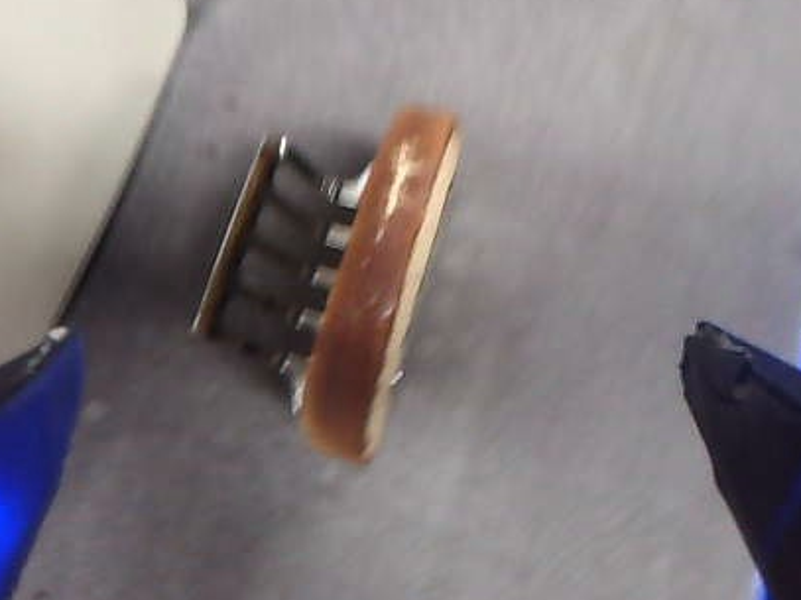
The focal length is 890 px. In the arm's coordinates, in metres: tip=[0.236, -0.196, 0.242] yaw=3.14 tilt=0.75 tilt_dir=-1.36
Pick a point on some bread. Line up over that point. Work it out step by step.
Bread: pixel (378, 278)
Going straight down, the gripper lands at: (510, 457)
Gap right in the image ≈ -0.021 m
Gap up in the image ≈ 0.037 m
Image right, in the arm's axes = (cos(yaw), sin(yaw)) = (cos(3.14), sin(3.14)) = (-1.000, 0.002)
Image up, in the arm's axes = (-sin(yaw), cos(yaw)) = (-0.002, -1.000)
Move = gap right × image right + gap up × image up = -0.021 × (-1.000, 0.002) + 0.037 × (-0.002, -1.000) = (0.021, -0.037) m
Target = tip + move = (0.236, -0.196) + (0.021, -0.037) = (0.257, -0.233) m
Length of the move = √(0.021² + (-0.037)²) = 0.043 m
Lined up to begin with (within 0.02 m)? 0.043 ≥ 0.02, so no
